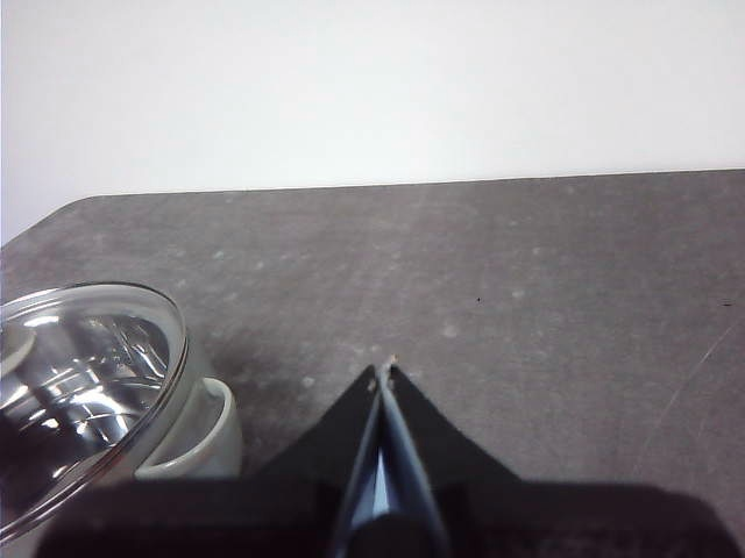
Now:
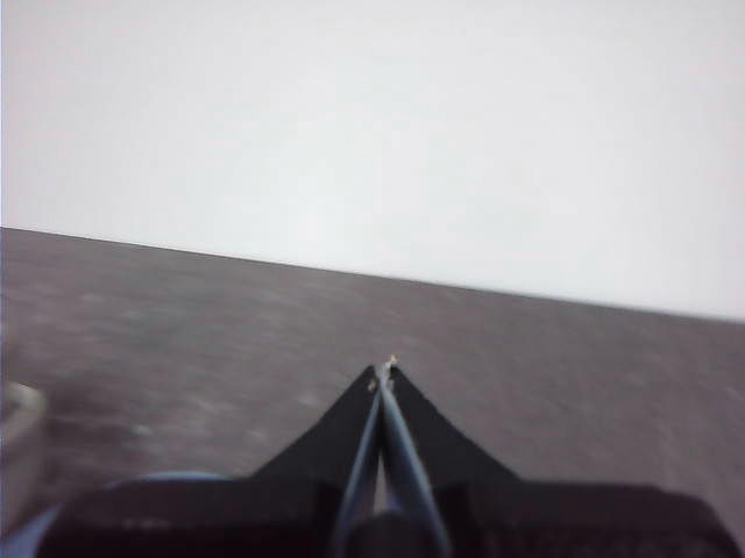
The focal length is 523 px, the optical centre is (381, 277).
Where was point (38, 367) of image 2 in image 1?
[200, 333]
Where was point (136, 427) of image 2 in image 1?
[304, 379]
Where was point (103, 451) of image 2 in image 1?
[281, 406]
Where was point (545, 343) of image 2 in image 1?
[688, 229]
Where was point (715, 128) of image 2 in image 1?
out of view
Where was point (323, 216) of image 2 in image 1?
[417, 128]
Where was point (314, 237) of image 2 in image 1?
[411, 152]
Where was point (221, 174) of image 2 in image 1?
[306, 104]
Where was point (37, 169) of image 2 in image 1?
[134, 133]
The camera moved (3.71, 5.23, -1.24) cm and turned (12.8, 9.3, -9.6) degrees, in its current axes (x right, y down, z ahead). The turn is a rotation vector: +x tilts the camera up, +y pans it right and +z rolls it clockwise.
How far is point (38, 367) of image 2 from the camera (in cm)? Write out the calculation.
Same point in image 1: (200, 333)
Lens distortion: small
Corrected for the turn = (200, 333) rotated by (-12.8, -9.3, 9.6) degrees = (69, 422)
Disparity in y = 422 - 367 = 55 px
Pixels from centre = 422 - 277 = 145 px
Depth = (focal length × move down - pixels from centre × move ahead) / disparity = (523 × 5.23 - 145 × (-1.24)) / 55 = (2735.29 - (-179.8)) / 55 = 2915.09 / 55 = 53.0 cm
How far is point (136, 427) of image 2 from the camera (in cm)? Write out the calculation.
Same point in image 1: (304, 379)
Lens distortion: small
Corrected for the turn = (304, 379) rotated by (-12.8, -9.3, 9.6) degrees = (177, 491)
Disparity in y = 491 - 427 = 64 px
Pixels from centre = 491 - 277 = 214 px
Depth = (focal length × move down - pixels from centre × move ahead) / disparity = (523 × 5.23 - 214 × (-1.24)) / 64 = (2735.29 - (-265.36)) / 64 = 3000.65 / 64 = 46.9 cm
